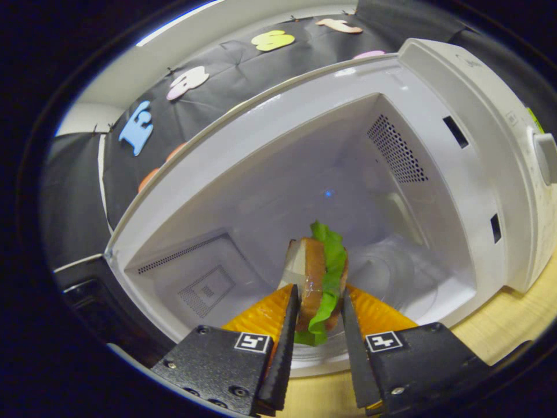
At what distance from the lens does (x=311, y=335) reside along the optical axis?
10.8 cm

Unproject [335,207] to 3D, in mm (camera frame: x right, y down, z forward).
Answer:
(96, -3, 306)

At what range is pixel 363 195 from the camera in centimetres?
28.7

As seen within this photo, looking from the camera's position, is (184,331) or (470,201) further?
(184,331)

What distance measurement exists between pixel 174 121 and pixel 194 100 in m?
0.122

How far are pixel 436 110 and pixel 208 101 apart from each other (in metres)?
0.735

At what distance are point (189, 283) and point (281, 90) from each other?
24.8 centimetres

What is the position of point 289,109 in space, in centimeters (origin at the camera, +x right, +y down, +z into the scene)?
(0.3, -6.0, 8.6)

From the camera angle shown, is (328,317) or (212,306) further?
(212,306)

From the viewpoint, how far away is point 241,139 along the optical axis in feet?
0.305

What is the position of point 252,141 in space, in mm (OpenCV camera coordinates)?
(-15, -40, 92)

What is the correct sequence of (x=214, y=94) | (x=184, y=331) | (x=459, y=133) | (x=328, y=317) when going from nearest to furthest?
(x=459, y=133) → (x=328, y=317) → (x=184, y=331) → (x=214, y=94)

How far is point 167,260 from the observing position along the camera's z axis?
0.602 ft

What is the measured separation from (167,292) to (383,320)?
0.213 metres

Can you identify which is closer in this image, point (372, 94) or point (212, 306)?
point (372, 94)

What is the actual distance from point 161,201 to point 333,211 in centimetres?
26.6

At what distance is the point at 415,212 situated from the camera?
138 mm

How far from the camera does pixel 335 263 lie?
13.6cm

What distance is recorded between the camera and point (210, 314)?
0.635 ft

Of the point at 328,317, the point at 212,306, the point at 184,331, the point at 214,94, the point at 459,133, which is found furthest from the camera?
the point at 214,94

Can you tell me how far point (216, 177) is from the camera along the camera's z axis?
0.099 metres

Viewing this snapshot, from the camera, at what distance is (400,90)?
0.069 m

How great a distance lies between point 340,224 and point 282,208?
0.349 feet
